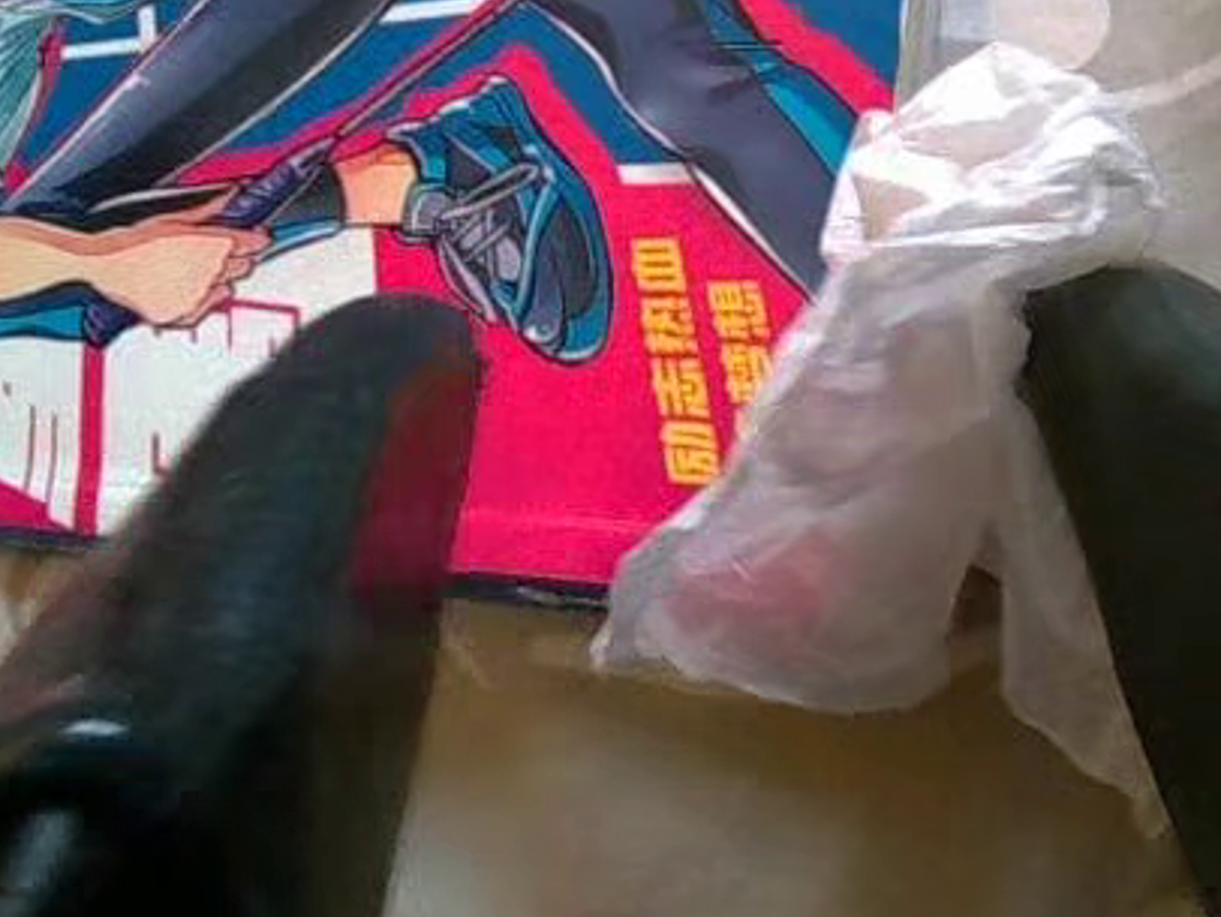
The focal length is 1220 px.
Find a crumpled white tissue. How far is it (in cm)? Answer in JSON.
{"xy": [891, 389], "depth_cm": 10.0}
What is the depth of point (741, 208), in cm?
12.9
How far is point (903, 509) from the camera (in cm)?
10.4
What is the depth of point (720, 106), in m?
0.13
